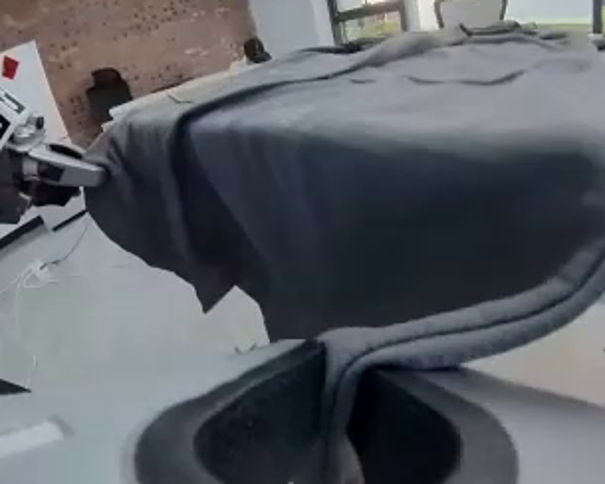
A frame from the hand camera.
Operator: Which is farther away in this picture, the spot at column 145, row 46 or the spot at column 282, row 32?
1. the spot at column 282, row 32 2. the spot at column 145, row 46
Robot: 1.
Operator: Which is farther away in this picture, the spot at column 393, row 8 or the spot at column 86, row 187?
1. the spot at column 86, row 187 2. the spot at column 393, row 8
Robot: 2.
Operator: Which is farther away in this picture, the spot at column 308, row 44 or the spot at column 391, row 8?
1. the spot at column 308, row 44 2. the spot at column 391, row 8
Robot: 1.
